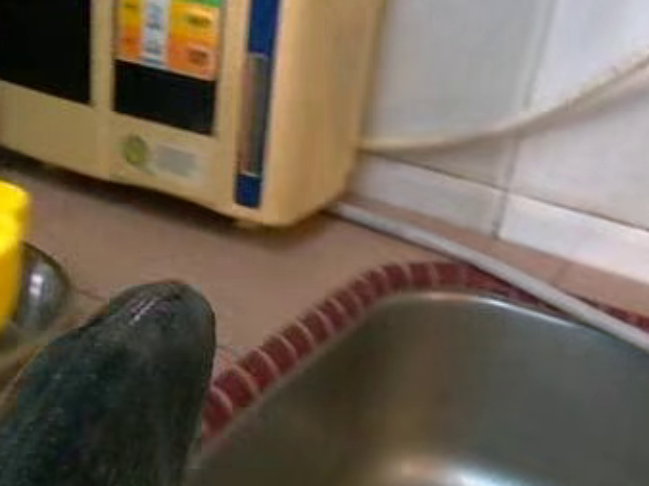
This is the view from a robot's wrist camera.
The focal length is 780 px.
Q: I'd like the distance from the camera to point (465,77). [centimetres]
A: Depth: 55.3 centimetres.
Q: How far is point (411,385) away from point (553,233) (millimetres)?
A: That's roughly 158 millimetres.
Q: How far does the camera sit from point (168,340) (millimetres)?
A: That's 82 millimetres.
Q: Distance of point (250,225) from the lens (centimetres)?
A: The camera is 50.7 centimetres from point (250,225).
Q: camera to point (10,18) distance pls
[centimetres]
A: Estimated at 49.3 centimetres.
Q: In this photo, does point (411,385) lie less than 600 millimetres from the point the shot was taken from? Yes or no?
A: yes
